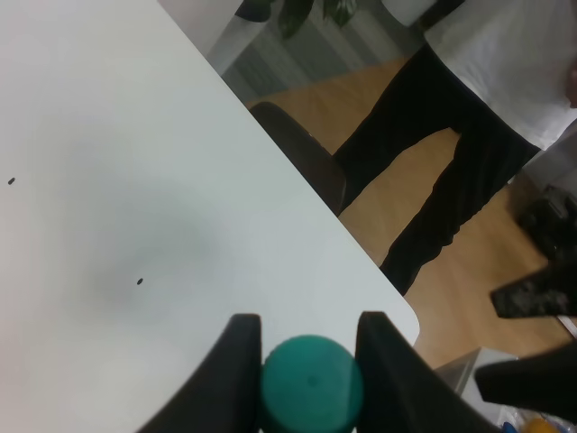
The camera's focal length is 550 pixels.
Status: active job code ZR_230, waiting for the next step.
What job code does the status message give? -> ZR_230
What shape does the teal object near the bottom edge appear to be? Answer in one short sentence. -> The teal object looks round.
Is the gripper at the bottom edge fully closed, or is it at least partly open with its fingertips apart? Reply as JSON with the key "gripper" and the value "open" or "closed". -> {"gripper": "open"}
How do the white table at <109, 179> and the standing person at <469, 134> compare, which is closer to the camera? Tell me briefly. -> The closer one is the white table.
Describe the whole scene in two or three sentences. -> The view looks over a pale table with a few small dark marks on it, with dark fingers and a teal object at the bottom edge. Beyond the table, someone in black trousers and a white top stands on a brown floor near a dark chair. More dark fingers reach in from the right side.
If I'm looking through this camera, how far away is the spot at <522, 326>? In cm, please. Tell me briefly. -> The spot at <522, 326> sits about 255 centimeters away.
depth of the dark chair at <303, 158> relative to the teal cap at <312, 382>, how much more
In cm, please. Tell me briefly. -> I'd say 109 centimeters.
